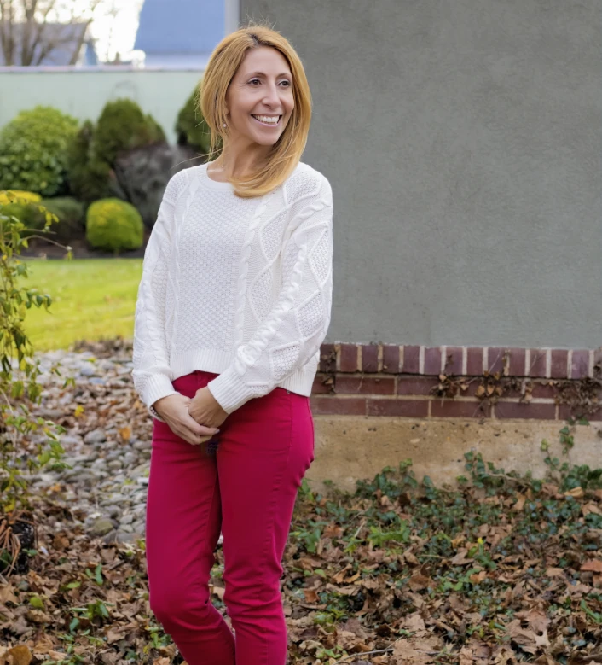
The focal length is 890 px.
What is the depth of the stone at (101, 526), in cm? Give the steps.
Edge pixels: (89, 528), (113, 528)
Real size ≈ 12.0 cm
Size in pixels = 113 - 89 = 24 px
Depth = focal length × real size / size in pixels = 890 × 12.0 / 24 = 445.0 cm
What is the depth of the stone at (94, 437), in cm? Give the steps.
Edge pixels: (84, 437), (105, 437)
Real size ≈ 14.6 cm
Size in pixels = 105 - 84 = 21 px
Depth = focal length × real size / size in pixels = 890 × 14.6 / 21 = 618.8 cm
